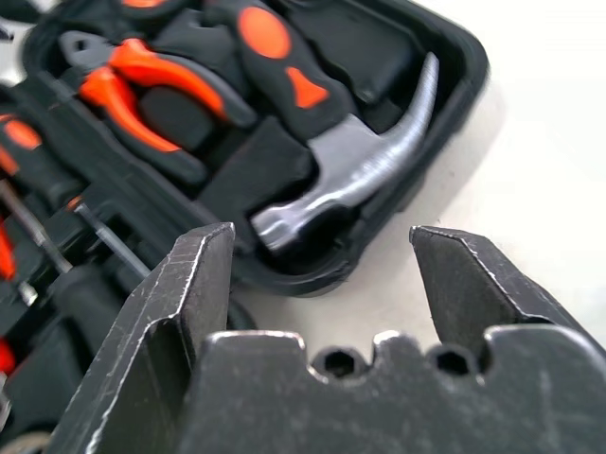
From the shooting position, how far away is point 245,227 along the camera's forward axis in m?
0.155

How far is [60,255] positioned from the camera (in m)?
0.181

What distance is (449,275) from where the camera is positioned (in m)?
0.083

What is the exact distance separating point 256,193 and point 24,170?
0.138m

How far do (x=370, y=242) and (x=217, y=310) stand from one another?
8.2 centimetres

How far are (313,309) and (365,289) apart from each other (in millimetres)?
22

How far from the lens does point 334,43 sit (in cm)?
16.3

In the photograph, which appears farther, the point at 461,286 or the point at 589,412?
the point at 461,286

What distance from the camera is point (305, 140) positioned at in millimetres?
156

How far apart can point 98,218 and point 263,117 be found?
94mm

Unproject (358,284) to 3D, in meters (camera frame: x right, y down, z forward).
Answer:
(0.023, 0.023, 0.146)

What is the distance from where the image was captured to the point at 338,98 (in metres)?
0.156

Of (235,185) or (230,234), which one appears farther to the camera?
(235,185)

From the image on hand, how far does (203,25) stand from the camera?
0.191m

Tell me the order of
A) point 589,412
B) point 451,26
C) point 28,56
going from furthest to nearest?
1. point 28,56
2. point 451,26
3. point 589,412

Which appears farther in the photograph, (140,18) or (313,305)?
(140,18)

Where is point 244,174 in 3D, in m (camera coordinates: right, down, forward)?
(-0.023, -0.022, 0.161)

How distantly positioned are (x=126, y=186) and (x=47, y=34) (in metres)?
0.124

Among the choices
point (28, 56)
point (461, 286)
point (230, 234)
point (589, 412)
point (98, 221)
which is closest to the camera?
point (589, 412)

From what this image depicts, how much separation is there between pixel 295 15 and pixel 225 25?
0.036m

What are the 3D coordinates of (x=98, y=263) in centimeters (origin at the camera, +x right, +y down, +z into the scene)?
(-9.8, 1.9, 18.2)

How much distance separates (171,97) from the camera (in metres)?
0.188

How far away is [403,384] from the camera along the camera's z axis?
4.7cm
